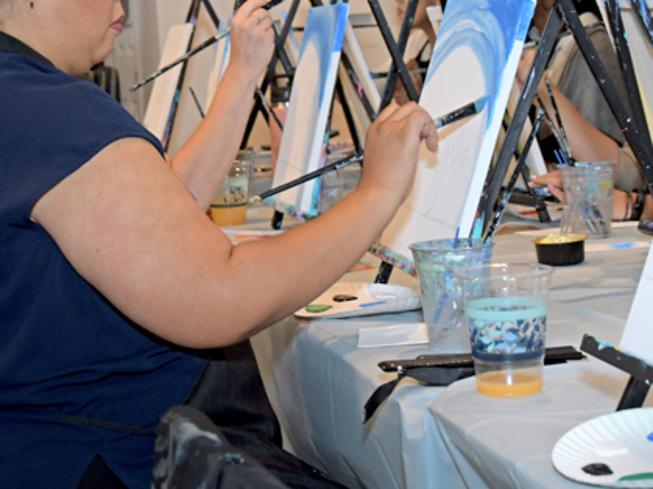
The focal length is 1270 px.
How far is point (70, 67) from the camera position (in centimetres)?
154

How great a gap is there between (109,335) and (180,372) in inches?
4.8

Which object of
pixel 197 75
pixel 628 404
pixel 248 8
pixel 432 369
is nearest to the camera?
pixel 628 404

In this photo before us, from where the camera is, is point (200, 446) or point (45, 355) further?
point (45, 355)

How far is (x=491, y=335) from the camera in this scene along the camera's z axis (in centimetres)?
134

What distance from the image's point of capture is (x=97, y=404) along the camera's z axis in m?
1.41

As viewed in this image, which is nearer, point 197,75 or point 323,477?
point 323,477

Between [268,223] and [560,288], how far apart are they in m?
0.97

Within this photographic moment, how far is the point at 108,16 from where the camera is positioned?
1554 millimetres

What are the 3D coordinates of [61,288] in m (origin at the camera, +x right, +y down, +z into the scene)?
(-0.28, 0.05, 1.33)

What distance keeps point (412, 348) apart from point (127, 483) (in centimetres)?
40

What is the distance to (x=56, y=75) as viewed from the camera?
4.47 feet

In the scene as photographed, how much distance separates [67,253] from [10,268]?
0.09 m

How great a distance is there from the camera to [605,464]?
3.54 feet

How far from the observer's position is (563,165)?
2.27 meters

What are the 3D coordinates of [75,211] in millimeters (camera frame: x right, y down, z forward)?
(-248, -33, 1246)

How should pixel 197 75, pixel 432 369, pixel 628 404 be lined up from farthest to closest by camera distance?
pixel 197 75, pixel 432 369, pixel 628 404

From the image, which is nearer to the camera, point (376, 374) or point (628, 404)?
point (628, 404)

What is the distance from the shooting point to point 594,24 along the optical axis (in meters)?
3.08

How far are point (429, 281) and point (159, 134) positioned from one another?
5.43 feet

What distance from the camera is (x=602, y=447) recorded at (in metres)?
1.11

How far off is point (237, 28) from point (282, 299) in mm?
935

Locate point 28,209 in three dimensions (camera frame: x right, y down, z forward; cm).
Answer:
(-30, -4, 126)
